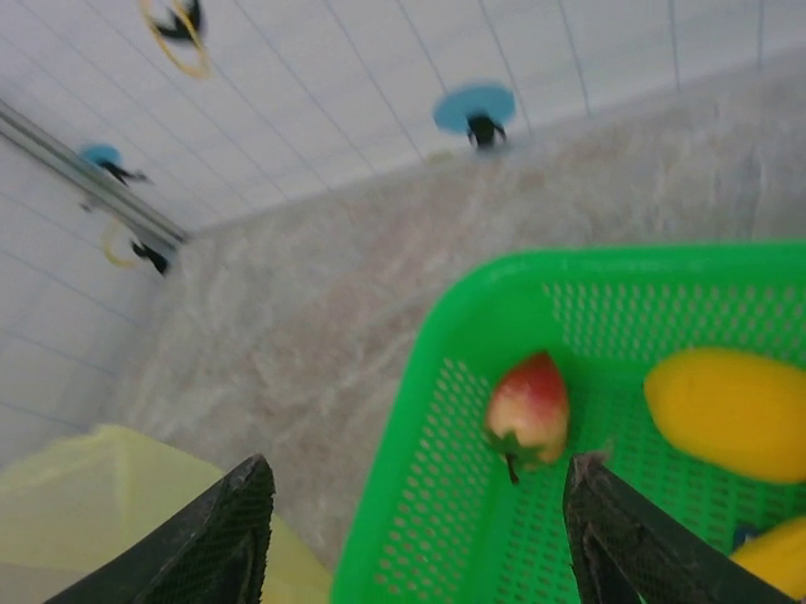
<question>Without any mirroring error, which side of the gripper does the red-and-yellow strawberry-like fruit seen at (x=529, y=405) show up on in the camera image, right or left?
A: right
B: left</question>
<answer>A</answer>
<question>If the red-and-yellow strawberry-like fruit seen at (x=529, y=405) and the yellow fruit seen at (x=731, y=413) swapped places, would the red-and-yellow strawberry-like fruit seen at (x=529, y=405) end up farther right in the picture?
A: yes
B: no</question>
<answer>A</answer>
